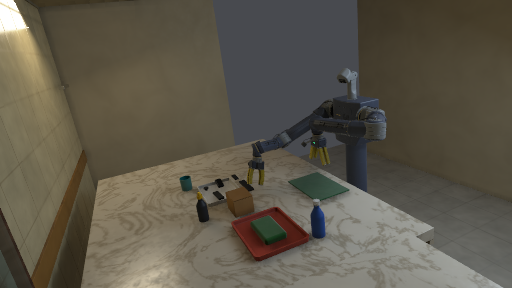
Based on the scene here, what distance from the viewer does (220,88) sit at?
373.5 centimetres

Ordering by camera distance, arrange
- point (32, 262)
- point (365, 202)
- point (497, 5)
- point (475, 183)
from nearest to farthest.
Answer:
point (32, 262)
point (365, 202)
point (497, 5)
point (475, 183)

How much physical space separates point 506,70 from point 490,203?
130.6cm

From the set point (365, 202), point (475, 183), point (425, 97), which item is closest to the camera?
point (365, 202)

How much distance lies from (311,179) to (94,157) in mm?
2509

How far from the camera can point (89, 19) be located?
303.7 centimetres

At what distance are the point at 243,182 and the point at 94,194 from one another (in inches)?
80.57

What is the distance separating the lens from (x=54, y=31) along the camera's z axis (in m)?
2.95

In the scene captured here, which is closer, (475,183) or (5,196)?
(5,196)

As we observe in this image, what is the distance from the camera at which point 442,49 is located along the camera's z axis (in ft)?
10.92

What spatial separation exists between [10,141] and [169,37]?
2228mm

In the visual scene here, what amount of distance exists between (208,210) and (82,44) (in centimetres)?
234.8

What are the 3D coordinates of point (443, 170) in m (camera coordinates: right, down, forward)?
(2.246, 0.317, 3.667)

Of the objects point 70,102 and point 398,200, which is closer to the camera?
point 70,102

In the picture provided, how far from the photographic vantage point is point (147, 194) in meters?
2.19

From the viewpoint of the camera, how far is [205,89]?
12.021ft

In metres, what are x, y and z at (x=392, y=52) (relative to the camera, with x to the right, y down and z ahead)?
(1.755, -1.177, 3.937)

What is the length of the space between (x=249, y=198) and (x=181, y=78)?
2.23 m

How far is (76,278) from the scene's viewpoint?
76.79 inches

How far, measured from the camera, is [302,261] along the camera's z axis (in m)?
1.32

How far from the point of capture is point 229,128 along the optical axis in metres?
3.90

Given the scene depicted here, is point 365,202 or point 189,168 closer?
point 365,202

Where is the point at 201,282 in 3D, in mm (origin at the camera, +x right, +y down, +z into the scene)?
(-228, 580, 1282)
